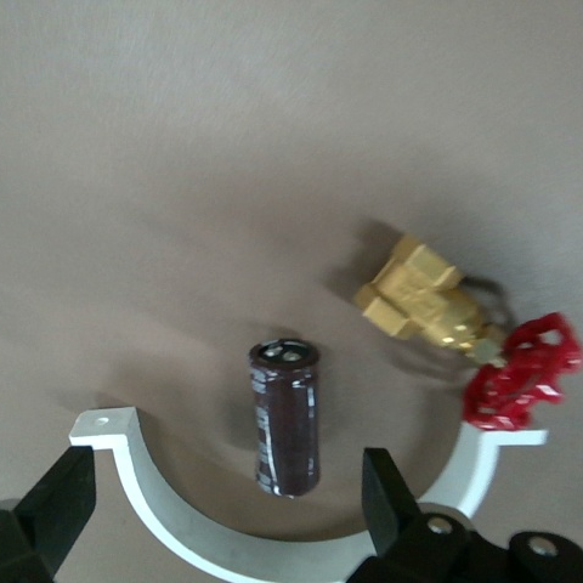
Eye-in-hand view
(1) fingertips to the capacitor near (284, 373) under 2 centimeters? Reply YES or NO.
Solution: NO
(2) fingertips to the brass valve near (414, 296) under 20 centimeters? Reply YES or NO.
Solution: YES
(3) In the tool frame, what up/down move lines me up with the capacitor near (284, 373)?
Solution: 3.0 centimeters up
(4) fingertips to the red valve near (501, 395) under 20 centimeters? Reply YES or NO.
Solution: YES
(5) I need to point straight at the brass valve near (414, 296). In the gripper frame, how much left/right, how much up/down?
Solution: 6.9 centimeters right and 6.1 centimeters up
